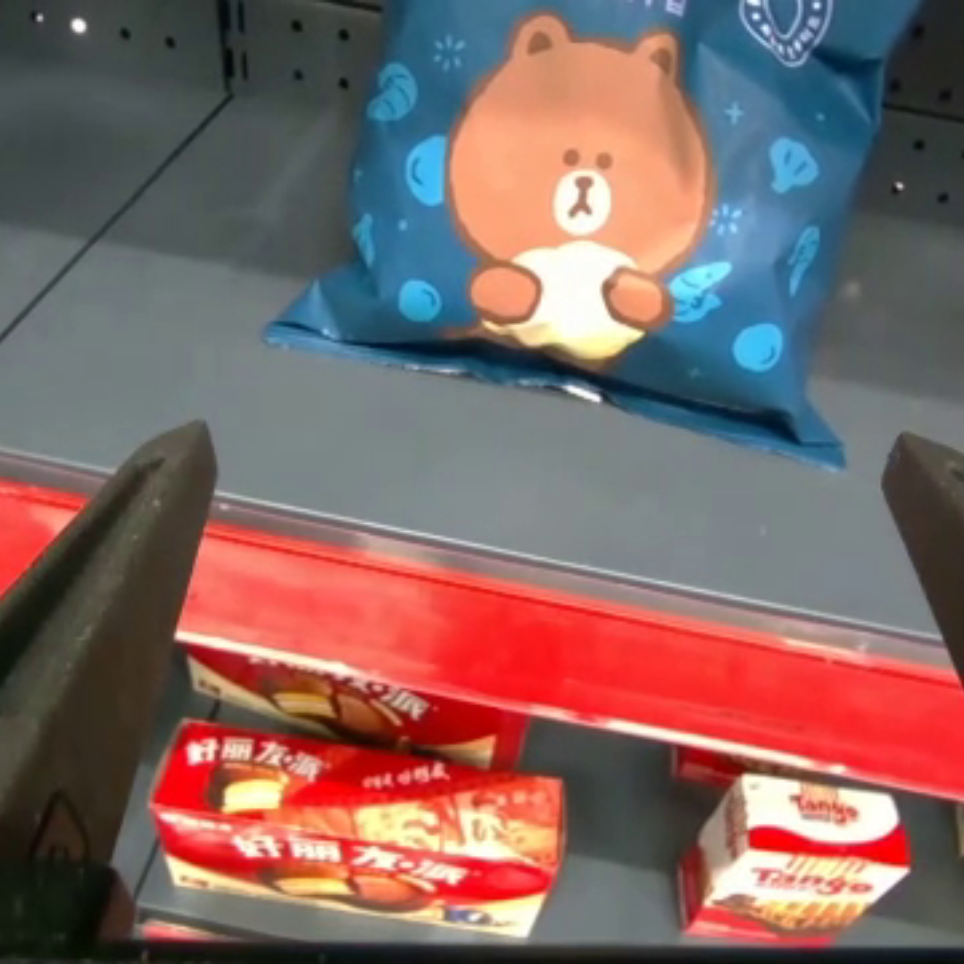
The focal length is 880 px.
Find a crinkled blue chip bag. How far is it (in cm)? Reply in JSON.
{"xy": [614, 148], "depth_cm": 26.7}
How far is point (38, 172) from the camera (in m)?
0.38
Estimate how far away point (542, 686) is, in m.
0.27
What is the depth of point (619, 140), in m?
0.27
